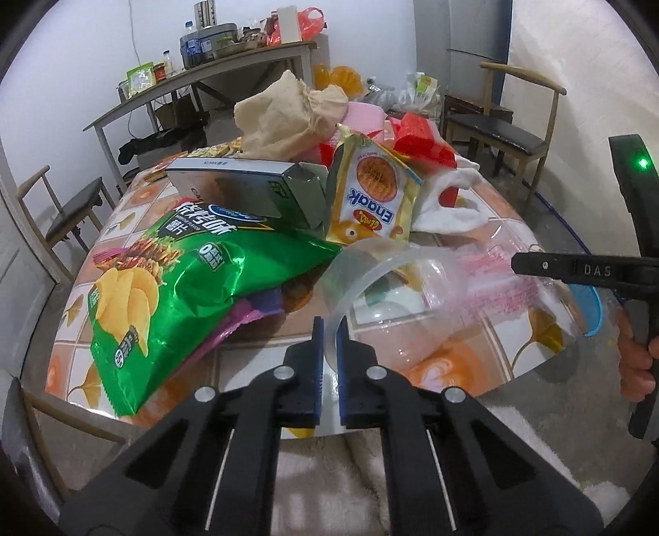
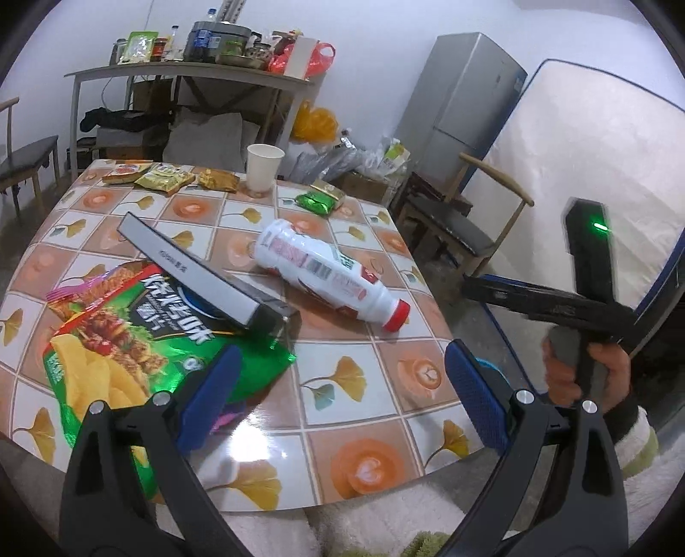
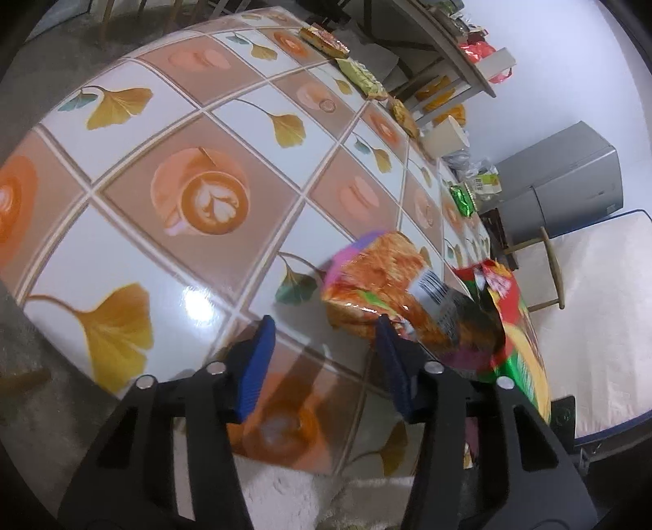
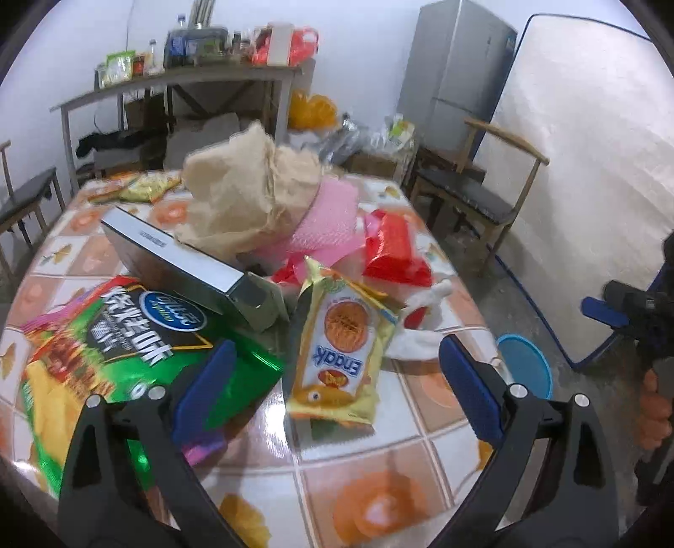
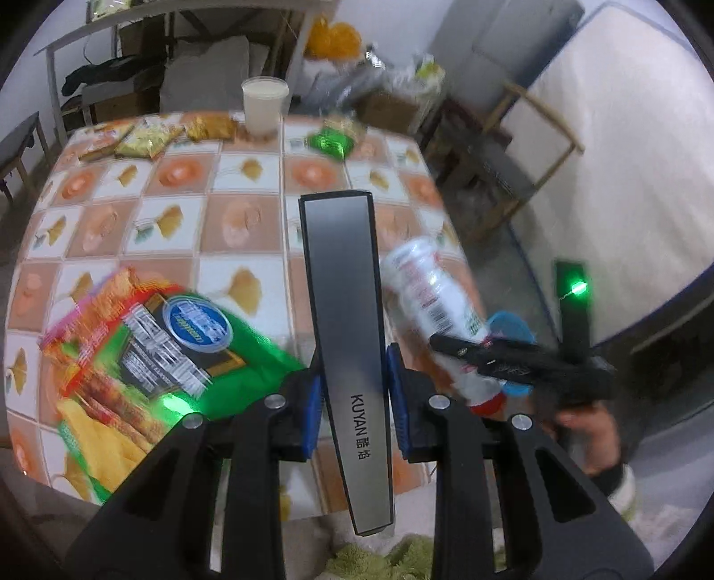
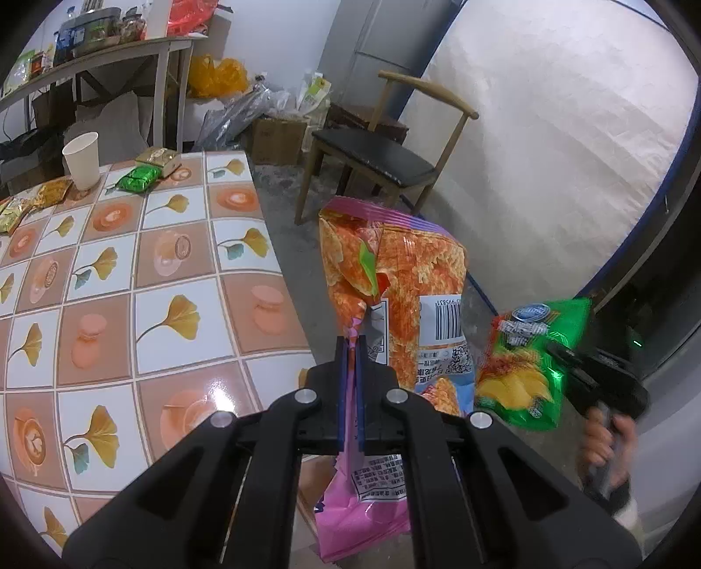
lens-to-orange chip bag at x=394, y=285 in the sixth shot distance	12.8 cm
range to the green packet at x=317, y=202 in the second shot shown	50.8 cm
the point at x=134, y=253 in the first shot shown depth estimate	15.3 cm
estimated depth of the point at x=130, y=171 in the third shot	9.9 cm
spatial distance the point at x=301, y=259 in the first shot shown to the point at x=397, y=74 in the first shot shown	243.6 cm
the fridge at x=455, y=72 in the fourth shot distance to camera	127.2 cm
